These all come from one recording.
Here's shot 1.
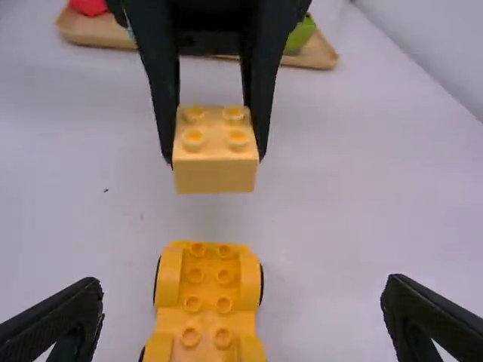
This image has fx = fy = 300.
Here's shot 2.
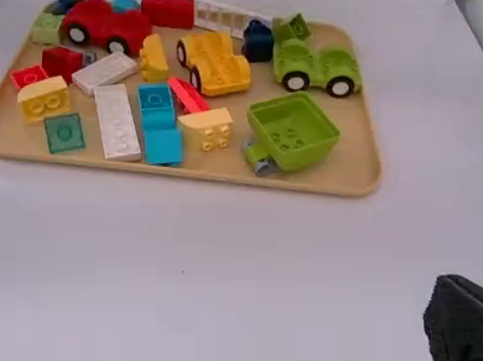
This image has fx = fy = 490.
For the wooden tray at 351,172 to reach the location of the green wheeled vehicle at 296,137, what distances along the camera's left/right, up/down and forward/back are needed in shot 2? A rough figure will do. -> 5 centimetres to the left, 3 centimetres up, 0 centimetres back.
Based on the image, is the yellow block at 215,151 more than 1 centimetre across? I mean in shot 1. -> Yes.
